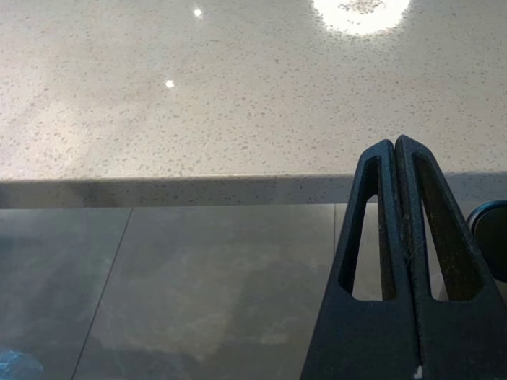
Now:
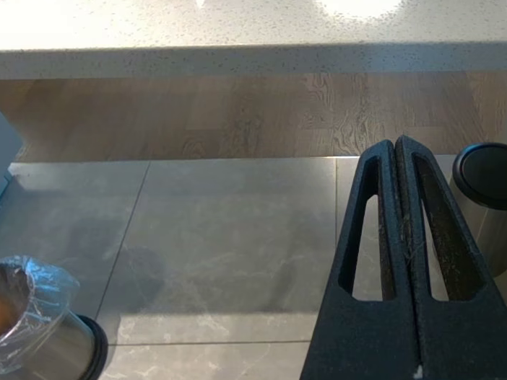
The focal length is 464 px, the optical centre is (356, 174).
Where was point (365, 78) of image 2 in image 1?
hidden
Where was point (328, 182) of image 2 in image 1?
[326, 230]
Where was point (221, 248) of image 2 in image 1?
[207, 308]
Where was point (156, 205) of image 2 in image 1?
[138, 256]
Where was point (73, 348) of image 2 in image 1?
out of view
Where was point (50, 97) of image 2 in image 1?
hidden
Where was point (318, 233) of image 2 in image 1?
[314, 292]
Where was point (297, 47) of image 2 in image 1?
[274, 181]
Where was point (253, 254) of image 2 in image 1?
[242, 316]
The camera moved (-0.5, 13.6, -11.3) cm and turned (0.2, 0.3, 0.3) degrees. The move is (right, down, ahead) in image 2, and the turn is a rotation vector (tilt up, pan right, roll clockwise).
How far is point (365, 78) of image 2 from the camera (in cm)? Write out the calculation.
Match in image 1: hidden, so can't triangulate
Estimated depth ~ 168.1 cm
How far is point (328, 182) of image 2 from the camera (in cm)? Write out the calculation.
Match in image 1: (326, 230)
Lens distortion: small
Without the rotation = (326, 230) rotated by (-0.2, -0.3, -0.3) degrees = (324, 232)
Shift in y = 232 - 182 = 50 px
Pixels from centre = 232 - 174 = 58 px
Depth = (focal length * move down - pixels from centre * move ahead) / shift = (464 * 13.6 - 58 * (-11.3)) / 50 = (6310.4 - (-655.4)) / 50 = 6965.8 / 50 = 139.3 cm
